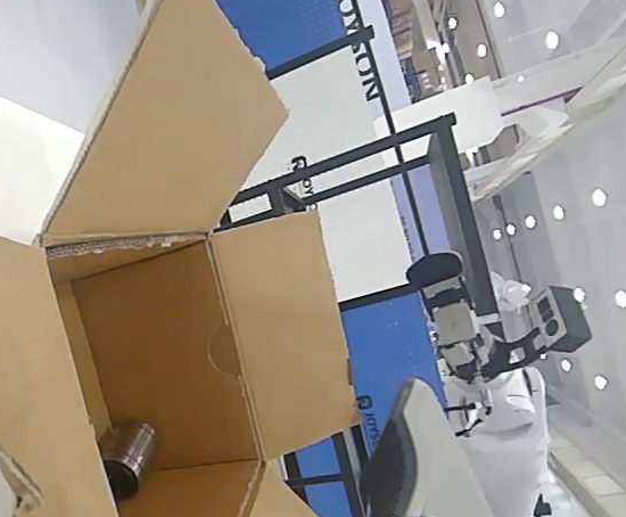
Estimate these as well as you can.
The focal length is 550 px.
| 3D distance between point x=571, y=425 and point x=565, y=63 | 3.51 metres |
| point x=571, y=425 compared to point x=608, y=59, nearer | point x=608, y=59 |
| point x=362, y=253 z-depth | 3.31 metres |
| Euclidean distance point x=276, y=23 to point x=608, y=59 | 3.21 metres |
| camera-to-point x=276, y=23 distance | 3.37 metres |
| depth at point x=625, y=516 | 5.48 metres |
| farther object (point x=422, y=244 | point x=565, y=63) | point x=565, y=63 |
